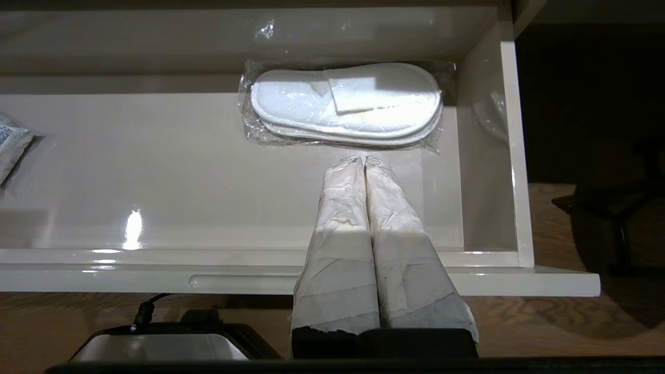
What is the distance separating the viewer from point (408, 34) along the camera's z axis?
0.419 m

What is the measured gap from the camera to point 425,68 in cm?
48.9

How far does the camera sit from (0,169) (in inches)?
19.53

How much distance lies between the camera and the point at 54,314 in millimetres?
861

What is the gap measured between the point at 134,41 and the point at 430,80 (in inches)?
15.96

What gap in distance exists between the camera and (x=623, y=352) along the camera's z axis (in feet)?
2.710

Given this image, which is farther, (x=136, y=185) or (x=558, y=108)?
(x=558, y=108)

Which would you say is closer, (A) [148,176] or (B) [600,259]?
(A) [148,176]

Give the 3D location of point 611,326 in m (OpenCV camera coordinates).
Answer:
(0.703, 0.353, 0.831)

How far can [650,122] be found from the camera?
0.913 meters

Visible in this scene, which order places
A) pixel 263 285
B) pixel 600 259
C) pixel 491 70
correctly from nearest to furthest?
pixel 263 285 → pixel 491 70 → pixel 600 259

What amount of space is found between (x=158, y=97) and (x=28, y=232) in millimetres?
278

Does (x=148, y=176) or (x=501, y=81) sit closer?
(x=501, y=81)

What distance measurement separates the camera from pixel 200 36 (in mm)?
423

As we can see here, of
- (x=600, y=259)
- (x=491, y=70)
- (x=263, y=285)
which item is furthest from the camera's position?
(x=600, y=259)

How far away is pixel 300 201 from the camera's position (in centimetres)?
49.3

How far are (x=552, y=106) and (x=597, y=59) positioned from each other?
20.2 centimetres

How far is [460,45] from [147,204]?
49.9 cm

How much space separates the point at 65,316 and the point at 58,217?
54.6 cm

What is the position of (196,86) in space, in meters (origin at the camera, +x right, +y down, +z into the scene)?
(-0.219, -0.160, 0.530)

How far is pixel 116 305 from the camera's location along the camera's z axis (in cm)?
86.1

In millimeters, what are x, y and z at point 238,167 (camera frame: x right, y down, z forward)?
(-144, -30, 505)

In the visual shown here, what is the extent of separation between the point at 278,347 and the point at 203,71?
0.662m
